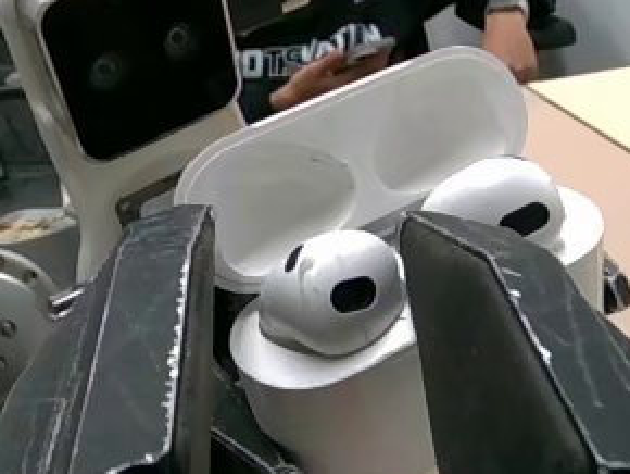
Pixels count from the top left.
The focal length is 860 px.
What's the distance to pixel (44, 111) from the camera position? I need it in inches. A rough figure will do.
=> 7
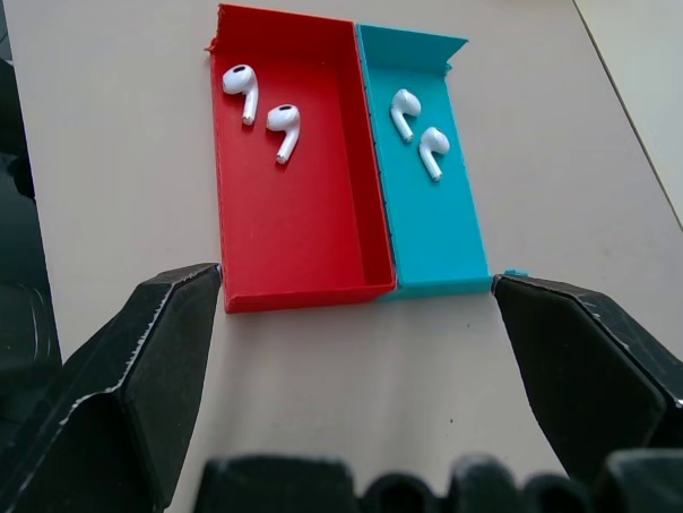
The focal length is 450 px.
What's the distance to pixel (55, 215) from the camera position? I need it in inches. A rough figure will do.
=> 7
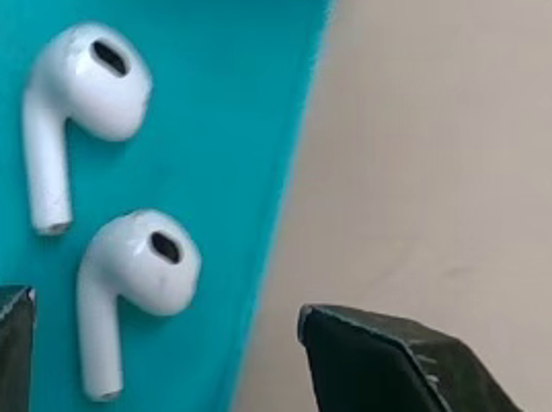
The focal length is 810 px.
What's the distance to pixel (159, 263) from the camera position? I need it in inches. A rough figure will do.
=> 5
